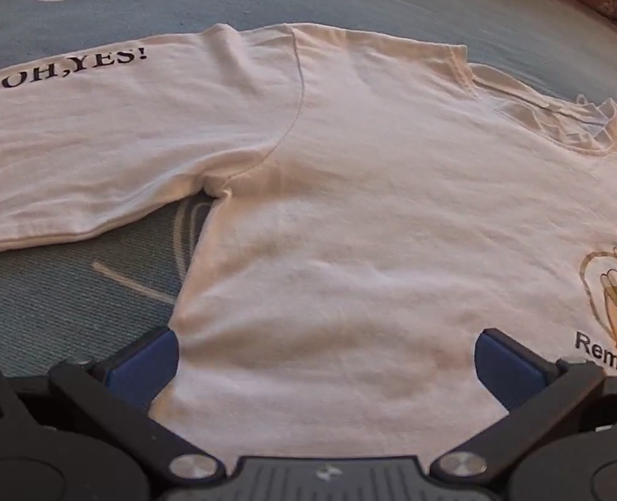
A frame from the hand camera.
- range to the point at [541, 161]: 282 millimeters
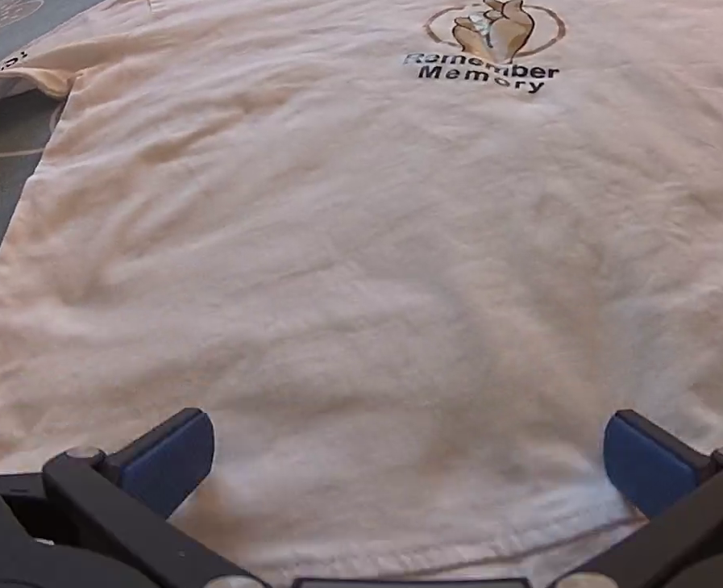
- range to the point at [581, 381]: 156 millimeters
